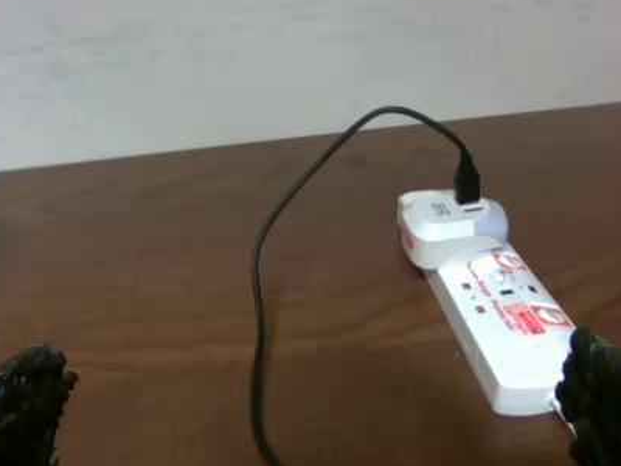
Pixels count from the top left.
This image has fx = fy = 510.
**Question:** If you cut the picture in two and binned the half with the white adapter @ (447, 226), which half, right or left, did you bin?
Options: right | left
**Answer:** right

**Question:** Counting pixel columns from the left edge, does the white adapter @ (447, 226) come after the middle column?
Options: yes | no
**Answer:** yes

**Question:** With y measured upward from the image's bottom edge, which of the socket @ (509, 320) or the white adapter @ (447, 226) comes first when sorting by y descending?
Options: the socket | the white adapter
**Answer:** the white adapter

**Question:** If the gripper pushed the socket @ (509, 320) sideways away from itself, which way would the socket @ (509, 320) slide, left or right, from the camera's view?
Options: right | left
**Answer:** right

